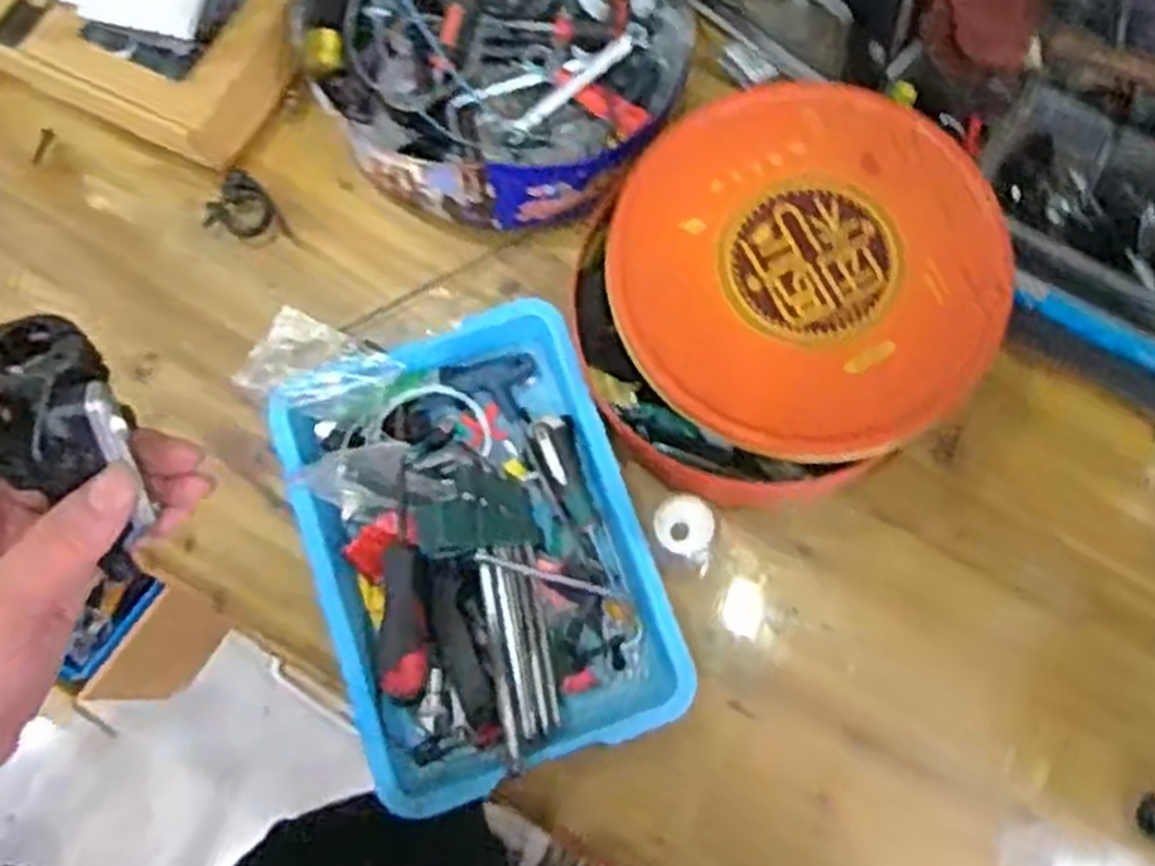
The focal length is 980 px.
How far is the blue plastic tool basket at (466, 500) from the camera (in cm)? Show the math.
Edge pixels: (402, 344), (554, 758)
Actual size ≈ 31.5 cm
Size in pixels = √((554 - 402)² + (758 - 344)²) = 441 px
Depth = focal length · actual size / size in pixels = 980 · 31.5 / 441 = 70.0 cm
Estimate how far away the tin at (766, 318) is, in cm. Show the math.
Edge pixels: (573, 293), (1012, 293)
Actual size ≈ 31.9 cm
Size in pixels = 1012 - 573 = 439 px
Depth = focal length · actual size / size in pixels = 980 · 31.9 / 439 = 71.2 cm
